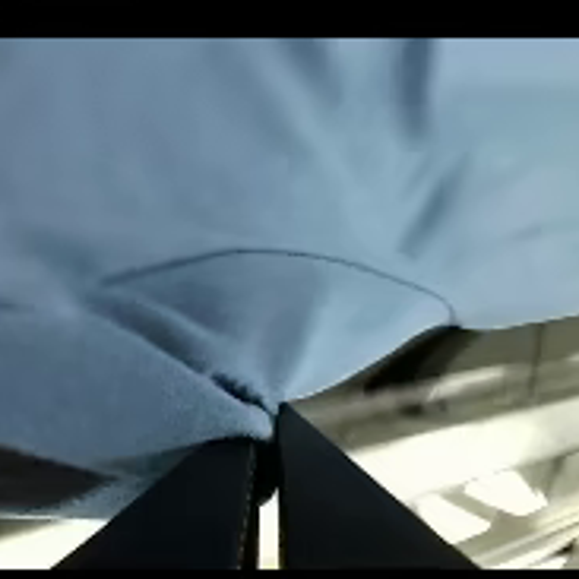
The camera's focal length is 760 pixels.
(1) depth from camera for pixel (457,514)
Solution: 49.7 cm
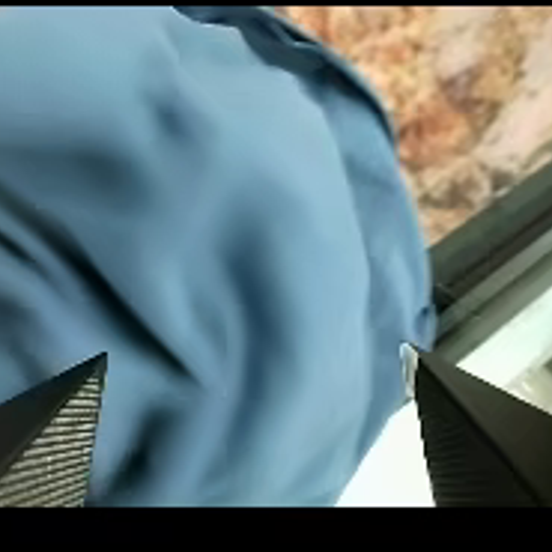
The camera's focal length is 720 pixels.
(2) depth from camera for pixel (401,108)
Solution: 44.1 cm
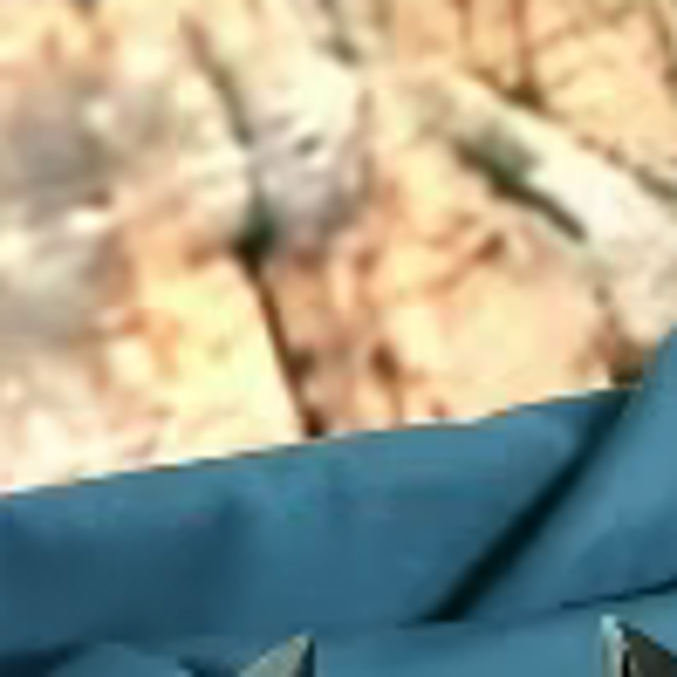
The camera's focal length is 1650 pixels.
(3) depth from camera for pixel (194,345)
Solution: 33.0 cm
